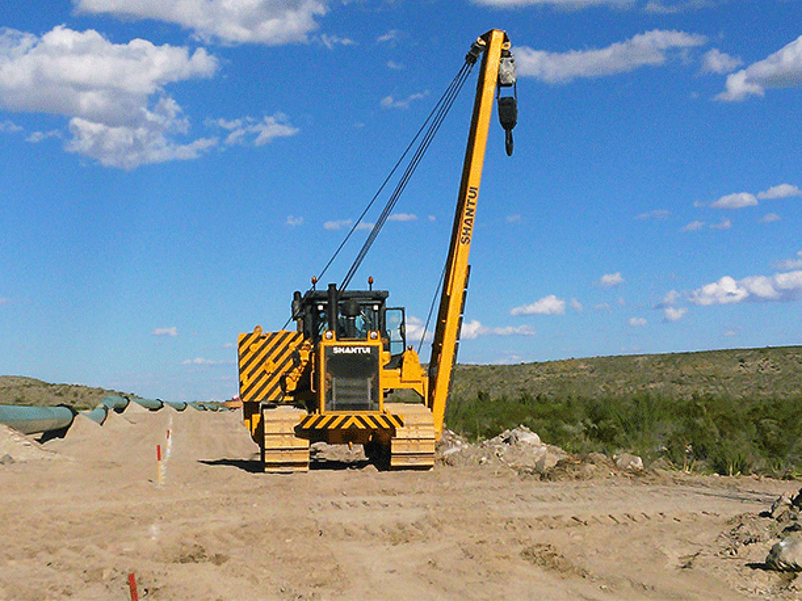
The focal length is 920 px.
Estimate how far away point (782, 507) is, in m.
11.164
